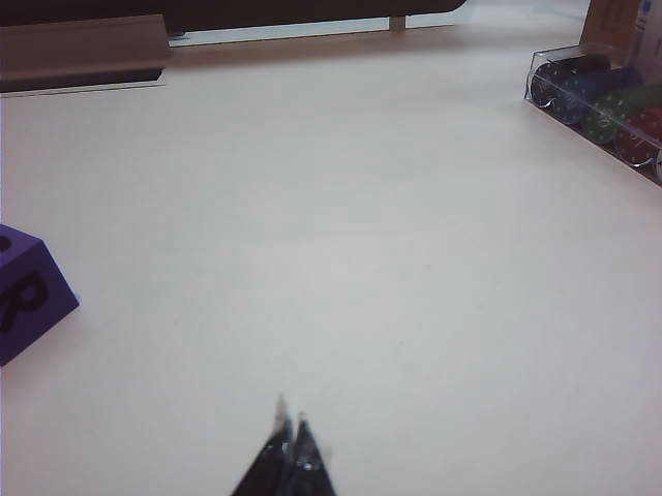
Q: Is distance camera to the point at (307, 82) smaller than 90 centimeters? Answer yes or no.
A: yes
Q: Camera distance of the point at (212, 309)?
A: 27.2 centimeters
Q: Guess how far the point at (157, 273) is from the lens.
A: 29.9 centimeters
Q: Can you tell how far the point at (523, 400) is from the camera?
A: 21.7 centimeters
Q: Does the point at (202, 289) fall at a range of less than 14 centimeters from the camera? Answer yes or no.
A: no
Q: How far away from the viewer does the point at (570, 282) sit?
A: 27.3 centimeters
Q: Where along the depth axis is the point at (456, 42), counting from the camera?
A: 63.0 centimeters
